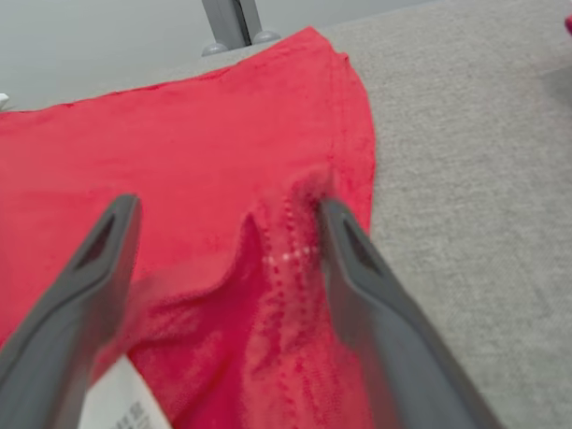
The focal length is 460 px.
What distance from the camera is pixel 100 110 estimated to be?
0.892 feet

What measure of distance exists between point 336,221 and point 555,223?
3.39 inches

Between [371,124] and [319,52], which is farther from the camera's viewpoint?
[319,52]

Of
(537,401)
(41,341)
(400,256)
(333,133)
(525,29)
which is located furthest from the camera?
(525,29)

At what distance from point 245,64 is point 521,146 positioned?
15.0cm

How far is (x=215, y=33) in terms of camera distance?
588 millimetres

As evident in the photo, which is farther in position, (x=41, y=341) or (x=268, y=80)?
(x=268, y=80)

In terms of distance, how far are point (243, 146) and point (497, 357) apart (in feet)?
0.431

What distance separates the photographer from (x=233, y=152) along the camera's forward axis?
0.208m

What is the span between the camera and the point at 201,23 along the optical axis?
0.574 meters

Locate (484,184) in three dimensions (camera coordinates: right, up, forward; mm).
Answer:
(67, 11, 164)

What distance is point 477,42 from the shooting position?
0.234 metres

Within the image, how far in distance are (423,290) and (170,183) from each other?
0.376ft

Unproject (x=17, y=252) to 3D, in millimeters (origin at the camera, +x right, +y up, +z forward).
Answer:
(-112, -16, 181)

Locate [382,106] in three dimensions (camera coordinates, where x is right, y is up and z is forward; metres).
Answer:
(0.043, 0.049, 0.209)

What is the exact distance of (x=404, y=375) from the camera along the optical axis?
6.9cm

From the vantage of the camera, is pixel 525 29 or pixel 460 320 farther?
pixel 525 29

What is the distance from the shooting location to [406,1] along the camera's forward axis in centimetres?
55.7

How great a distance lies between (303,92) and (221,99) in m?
0.049

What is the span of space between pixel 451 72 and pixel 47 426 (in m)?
0.215

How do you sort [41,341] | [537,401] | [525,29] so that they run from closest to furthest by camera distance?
[41,341] → [537,401] → [525,29]

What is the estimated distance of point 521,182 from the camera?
162 mm

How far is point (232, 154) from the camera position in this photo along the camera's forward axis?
8.16 inches
